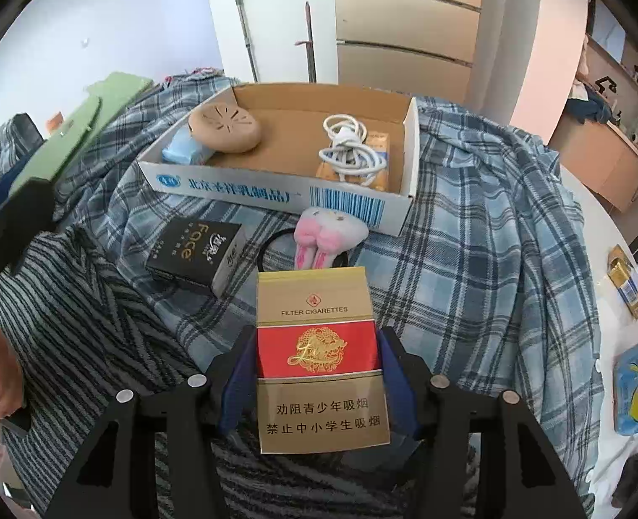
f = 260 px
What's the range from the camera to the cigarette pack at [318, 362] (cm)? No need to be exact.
The camera is 10 cm from the cigarette pack at [318, 362].
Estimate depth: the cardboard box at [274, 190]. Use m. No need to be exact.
0.17 m or so.
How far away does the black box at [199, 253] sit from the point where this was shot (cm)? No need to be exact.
15 cm from the camera.
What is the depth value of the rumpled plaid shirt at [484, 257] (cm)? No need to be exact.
I'd say 17 cm.
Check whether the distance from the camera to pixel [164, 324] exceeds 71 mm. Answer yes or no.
yes
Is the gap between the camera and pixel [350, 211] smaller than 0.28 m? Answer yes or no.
yes
